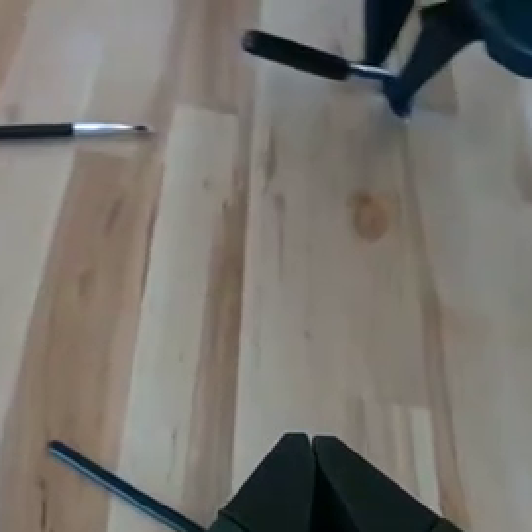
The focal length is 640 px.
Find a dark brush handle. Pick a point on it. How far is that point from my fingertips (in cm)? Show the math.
Where the fingertips would meet: at (320, 471), depth: about 11.0 cm
Dark brush handle: at (271, 48), depth: about 35.9 cm
Ahead = object depth - fingertip depth = 35.9 - 11.0 = 24.9 cm
Right of the fingertips: about -0.4 cm
Down from the fingertips: about -19.6 cm
Straight-line distance = sqrt(ahead^2 + right^2 + down^2) = sqrt(24.9^2 + (-0.4)^2 + (-19.6)^2) = 31.7 cm
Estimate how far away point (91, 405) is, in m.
0.25
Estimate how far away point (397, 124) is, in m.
0.38
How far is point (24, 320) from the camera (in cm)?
26.1
